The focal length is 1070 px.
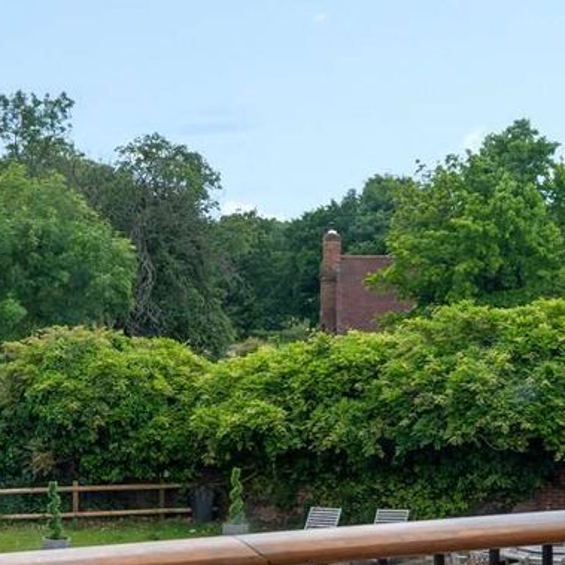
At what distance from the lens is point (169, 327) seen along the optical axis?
98.8 ft

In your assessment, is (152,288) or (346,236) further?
(346,236)

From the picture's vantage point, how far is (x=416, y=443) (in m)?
15.6

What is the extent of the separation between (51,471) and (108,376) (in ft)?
5.86

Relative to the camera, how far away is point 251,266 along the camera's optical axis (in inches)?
1527

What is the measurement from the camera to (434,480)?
15.9 meters

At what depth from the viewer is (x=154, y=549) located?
146 centimetres

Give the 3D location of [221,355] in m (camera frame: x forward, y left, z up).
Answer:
(31.19, 1.80, -2.15)

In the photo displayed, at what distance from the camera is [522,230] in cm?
2112

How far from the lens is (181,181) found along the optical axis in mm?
31684

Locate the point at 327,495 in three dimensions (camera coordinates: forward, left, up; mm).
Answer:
(16352, -682, -3279)

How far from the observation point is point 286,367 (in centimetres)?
1674

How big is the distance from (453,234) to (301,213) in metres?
19.3

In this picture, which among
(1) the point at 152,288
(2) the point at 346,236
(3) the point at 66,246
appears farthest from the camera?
(2) the point at 346,236

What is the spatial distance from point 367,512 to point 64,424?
4.95 metres

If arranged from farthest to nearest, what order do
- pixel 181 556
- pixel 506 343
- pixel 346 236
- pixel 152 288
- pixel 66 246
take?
1. pixel 346 236
2. pixel 152 288
3. pixel 66 246
4. pixel 506 343
5. pixel 181 556

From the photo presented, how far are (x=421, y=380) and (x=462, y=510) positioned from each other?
203 centimetres

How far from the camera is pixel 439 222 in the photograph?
2205 centimetres

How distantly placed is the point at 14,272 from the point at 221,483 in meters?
8.70

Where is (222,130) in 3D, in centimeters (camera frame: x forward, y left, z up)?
(3460, 194, 487)

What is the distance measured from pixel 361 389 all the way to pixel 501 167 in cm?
818

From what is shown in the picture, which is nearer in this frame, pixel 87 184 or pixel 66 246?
pixel 66 246

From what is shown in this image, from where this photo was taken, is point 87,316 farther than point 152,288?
No
